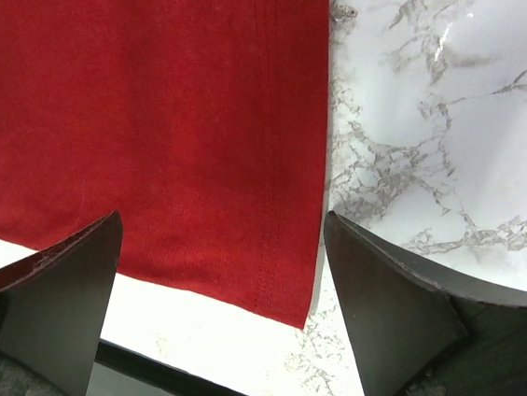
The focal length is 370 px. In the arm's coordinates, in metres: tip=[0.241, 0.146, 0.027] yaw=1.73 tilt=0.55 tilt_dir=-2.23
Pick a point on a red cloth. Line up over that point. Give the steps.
Red cloth: at (146, 83)
Spot straight below the gripper: (237, 202)
Gap right in the picture ≈ -0.042 m
Gap up in the picture ≈ 0.049 m
Picture right, in the arm's axes = (cos(yaw), sin(yaw)) = (cos(1.73), sin(1.73)) = (-0.159, 0.987)
Picture up, in the arm's axes = (-sin(yaw), cos(yaw)) = (-0.987, -0.159)
Move = gap right × picture right + gap up × picture up = -0.042 × (-0.159, 0.987) + 0.049 × (-0.987, -0.159) = (-0.042, -0.049) m
Goal = tip + move = (0.241, 0.146) + (-0.042, -0.049) = (0.199, 0.097) m
Distance to move = √((-0.042)² + (-0.049)²) = 0.065 m
Lined up before the move (within 0.02 m)? 0.065 ≥ 0.02, so no
